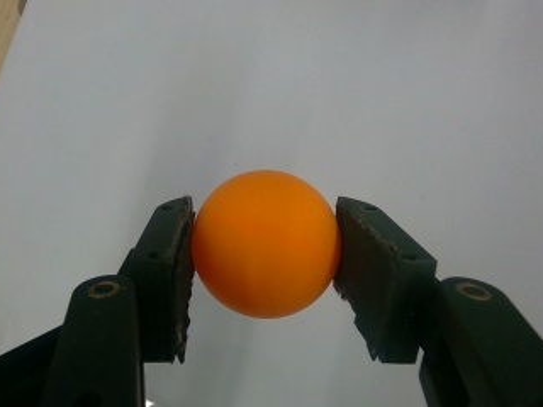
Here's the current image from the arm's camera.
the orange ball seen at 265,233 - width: 3.3 centimetres
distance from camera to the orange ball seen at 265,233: 7.7 centimetres
